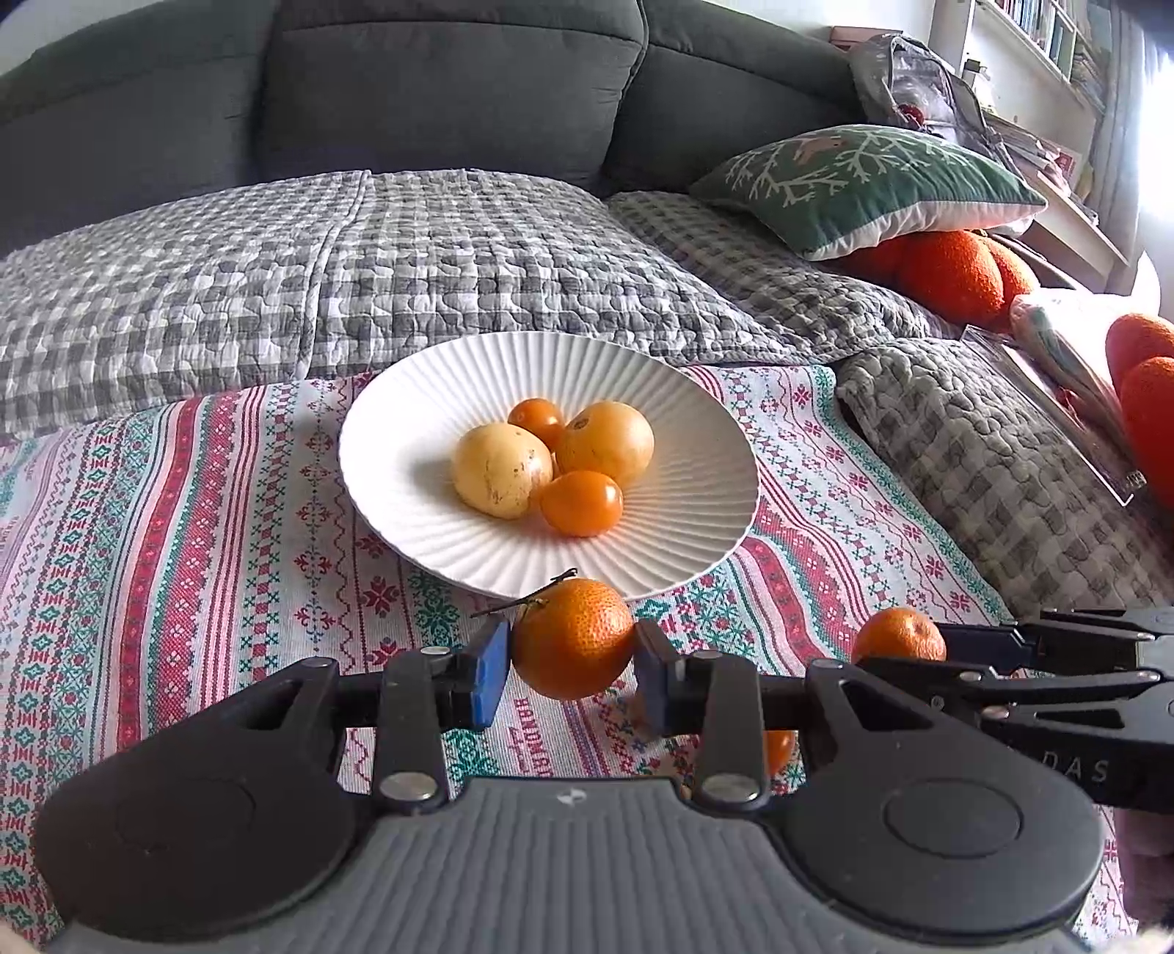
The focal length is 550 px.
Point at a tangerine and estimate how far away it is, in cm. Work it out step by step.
Position in the image: (572, 641)
Edge pixels: (572, 577), (572, 699)
Apparent span = 699 - 577 = 122 px
Actual span ≈ 3.4 cm
Depth = focal length · actual span / apparent span = 550 · 3.4 / 122 = 15.3 cm
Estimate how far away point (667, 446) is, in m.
0.30
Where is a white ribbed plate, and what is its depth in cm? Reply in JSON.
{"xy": [690, 508], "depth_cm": 26.5}
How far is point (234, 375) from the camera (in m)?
0.31
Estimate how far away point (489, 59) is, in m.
0.60
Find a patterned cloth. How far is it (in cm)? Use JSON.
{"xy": [189, 548], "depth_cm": 22.5}
